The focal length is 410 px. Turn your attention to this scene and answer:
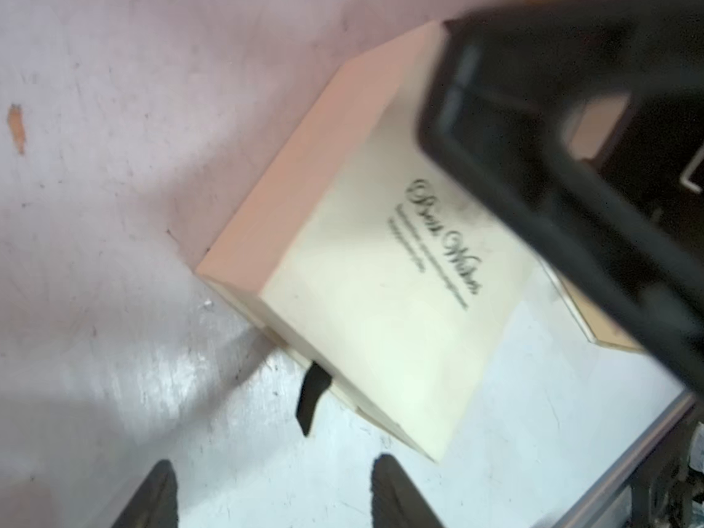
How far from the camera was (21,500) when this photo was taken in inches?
3.23

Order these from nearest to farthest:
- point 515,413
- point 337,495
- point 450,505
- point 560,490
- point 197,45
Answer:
point 197,45
point 337,495
point 450,505
point 515,413
point 560,490

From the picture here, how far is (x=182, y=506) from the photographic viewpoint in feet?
0.357

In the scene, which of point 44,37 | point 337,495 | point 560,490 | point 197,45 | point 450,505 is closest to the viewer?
point 44,37

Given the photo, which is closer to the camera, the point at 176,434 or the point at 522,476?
the point at 176,434

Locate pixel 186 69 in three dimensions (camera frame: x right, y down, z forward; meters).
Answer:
(-0.042, -0.047, 0.098)

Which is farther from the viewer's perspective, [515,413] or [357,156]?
[515,413]

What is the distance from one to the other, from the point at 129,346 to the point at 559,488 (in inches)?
9.80

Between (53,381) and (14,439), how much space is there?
0.014 m

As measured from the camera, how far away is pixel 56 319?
8.3 centimetres

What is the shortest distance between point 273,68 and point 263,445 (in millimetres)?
105

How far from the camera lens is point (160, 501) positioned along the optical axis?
0.081 metres

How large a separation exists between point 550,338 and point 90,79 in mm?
231

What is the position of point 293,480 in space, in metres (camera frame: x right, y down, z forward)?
(-0.020, 0.065, 0.134)

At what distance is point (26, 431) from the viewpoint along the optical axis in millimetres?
81

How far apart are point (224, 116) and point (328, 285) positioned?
0.173 feet

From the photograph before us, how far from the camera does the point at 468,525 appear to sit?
0.662 feet

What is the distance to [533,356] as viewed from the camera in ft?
0.742

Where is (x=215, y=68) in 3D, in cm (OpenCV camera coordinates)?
(-3.6, -4.9, 10.3)

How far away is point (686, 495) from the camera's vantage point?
340mm

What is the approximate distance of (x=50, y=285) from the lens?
8.2 centimetres

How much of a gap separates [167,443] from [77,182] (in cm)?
6.7

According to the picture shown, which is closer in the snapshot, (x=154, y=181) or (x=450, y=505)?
(x=154, y=181)
